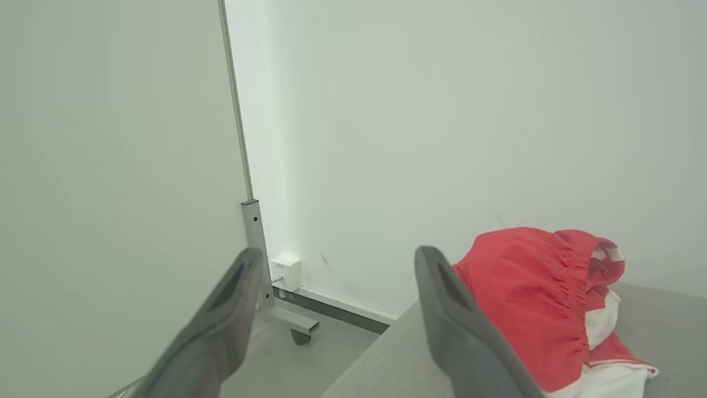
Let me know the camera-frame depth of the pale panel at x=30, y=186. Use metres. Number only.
0.602
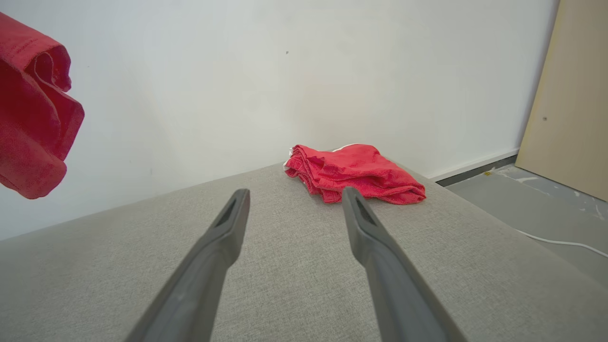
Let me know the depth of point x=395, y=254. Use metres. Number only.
0.076
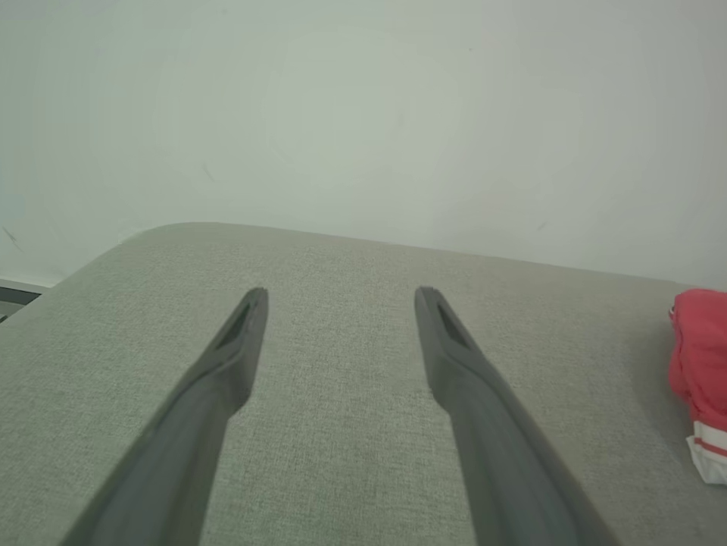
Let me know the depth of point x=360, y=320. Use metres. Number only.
0.307
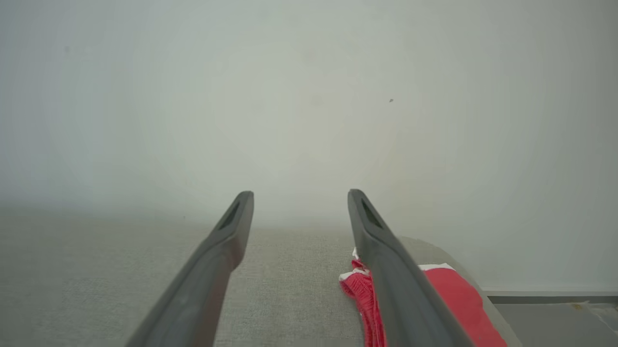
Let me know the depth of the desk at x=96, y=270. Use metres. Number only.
0.284
